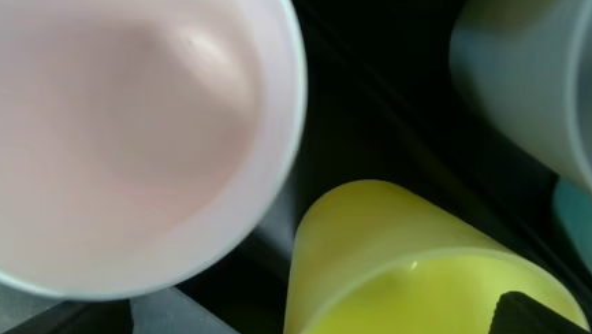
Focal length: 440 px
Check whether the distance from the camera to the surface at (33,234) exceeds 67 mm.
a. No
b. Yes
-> b
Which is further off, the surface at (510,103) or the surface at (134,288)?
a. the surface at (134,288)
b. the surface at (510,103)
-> b
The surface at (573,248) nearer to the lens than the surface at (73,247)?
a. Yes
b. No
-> b
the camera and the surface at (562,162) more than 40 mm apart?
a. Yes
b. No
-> a
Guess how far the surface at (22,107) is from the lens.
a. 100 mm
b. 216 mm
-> a
